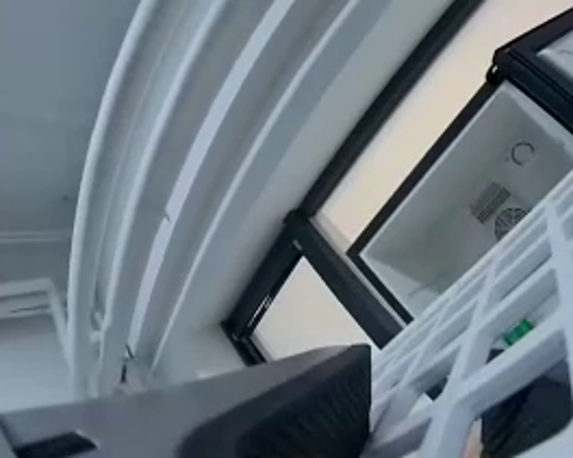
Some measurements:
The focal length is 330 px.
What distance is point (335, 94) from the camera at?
About 41.3 inches
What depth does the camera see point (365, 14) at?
About 35.0 inches
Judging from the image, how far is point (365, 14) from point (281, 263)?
About 45.5 inches
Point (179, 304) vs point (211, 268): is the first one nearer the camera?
No
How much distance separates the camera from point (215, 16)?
About 34.4 inches
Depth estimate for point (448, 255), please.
About 25.0 inches
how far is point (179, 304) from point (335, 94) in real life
About 55.0 inches
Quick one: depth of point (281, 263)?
About 64.9 inches
